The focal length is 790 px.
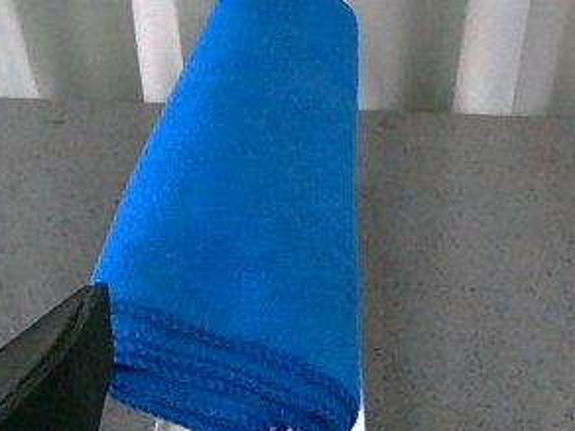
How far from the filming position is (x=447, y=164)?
63.5 cm

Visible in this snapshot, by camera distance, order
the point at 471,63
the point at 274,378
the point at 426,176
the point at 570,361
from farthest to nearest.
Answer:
the point at 471,63 → the point at 426,176 → the point at 570,361 → the point at 274,378

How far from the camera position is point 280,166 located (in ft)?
1.12

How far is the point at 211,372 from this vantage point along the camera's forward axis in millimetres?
258

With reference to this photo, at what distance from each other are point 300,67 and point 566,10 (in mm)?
349

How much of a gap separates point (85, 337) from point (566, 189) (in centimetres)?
56.4

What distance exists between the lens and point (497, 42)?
657mm

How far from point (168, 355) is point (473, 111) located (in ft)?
1.71

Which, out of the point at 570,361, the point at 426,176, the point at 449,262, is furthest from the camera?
the point at 426,176

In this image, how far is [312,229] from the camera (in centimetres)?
32.4

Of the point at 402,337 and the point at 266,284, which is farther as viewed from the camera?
the point at 402,337

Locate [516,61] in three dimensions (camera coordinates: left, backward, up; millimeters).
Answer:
(-200, -665, 134)

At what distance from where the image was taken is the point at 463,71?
0.69 meters

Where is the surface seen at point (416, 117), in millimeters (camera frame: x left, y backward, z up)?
(-116, -696, 89)

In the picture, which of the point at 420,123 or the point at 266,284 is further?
the point at 420,123

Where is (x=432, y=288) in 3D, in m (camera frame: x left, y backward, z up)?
(-0.095, -0.511, -0.047)

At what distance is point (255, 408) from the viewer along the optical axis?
0.27 m

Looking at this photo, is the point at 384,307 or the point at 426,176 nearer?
the point at 384,307

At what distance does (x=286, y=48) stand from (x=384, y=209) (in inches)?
7.80

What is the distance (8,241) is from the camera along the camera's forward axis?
55.9cm

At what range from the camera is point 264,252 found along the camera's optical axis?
0.983ft

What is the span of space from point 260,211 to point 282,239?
0.01m

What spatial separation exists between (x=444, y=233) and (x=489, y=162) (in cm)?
11.0
